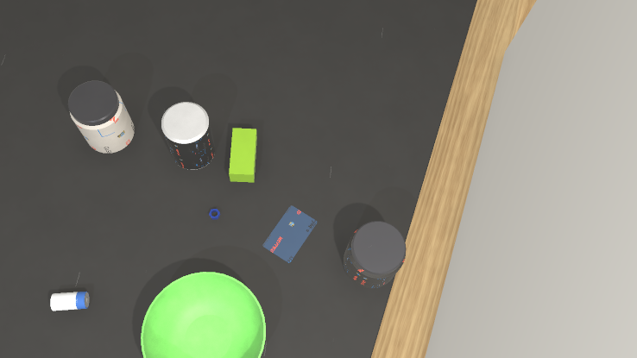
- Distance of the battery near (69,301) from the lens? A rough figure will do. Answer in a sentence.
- The camera sees the battery near (69,301) at a depth of 0.88m.
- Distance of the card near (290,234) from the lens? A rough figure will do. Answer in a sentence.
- The camera sees the card near (290,234) at a depth of 0.97m.
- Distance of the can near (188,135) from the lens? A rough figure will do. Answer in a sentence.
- The camera sees the can near (188,135) at a depth of 0.90m.
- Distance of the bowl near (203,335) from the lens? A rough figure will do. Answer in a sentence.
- The camera sees the bowl near (203,335) at a depth of 0.89m.
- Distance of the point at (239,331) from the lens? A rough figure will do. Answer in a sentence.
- The camera sees the point at (239,331) at a depth of 0.90m.
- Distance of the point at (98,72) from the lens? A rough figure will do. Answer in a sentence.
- The camera sees the point at (98,72) at a depth of 1.06m.
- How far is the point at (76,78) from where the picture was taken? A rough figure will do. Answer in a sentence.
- The camera depth at the point at (76,78) is 1.05m.
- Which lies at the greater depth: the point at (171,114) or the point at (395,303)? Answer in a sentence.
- Of the point at (171,114) and the point at (395,303), the more distant from the viewpoint is the point at (395,303).
